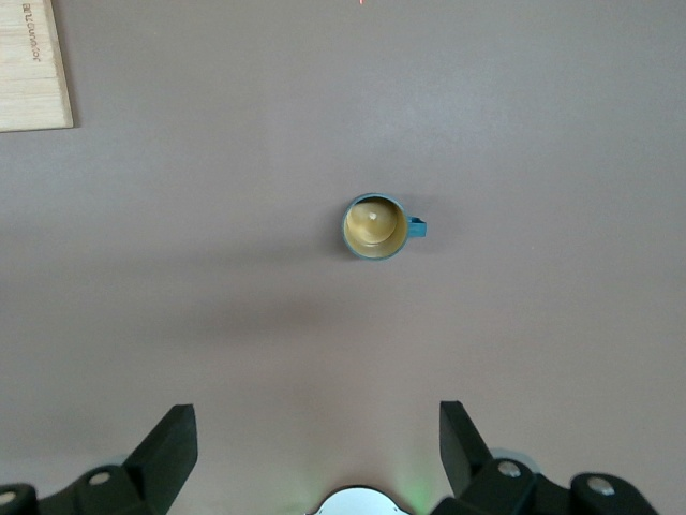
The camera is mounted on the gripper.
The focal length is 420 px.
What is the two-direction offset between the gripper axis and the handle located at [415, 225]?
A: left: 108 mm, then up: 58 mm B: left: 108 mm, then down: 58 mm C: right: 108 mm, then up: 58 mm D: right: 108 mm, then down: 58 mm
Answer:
C: right: 108 mm, then up: 58 mm
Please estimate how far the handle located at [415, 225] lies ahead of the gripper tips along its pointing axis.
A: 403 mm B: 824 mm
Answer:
A: 403 mm
